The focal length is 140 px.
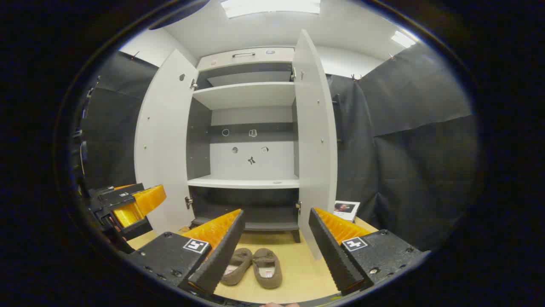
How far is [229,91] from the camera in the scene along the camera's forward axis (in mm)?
530

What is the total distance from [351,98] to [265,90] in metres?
0.915

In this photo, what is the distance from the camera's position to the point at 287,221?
0.500 m

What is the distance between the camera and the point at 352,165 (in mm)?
993

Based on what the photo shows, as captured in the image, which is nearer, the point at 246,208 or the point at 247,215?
the point at 247,215

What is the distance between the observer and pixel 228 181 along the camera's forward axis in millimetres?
516

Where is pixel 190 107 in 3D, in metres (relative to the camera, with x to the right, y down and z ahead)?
(-0.374, -0.253, 0.497)

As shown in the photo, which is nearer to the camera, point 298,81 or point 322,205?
point 322,205

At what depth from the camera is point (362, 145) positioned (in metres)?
0.971

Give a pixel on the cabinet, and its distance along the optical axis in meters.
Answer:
(247, 140), 0.745 meters

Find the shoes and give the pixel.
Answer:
(254, 265)

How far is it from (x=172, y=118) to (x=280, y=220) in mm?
619

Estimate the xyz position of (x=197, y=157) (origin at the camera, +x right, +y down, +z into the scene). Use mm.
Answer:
(-368, 1, 589)

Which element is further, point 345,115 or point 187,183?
point 345,115

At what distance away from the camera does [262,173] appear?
742mm

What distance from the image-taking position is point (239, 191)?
2.387ft

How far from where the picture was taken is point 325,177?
24.0cm

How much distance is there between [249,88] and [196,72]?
12.27 inches

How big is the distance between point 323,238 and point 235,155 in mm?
706
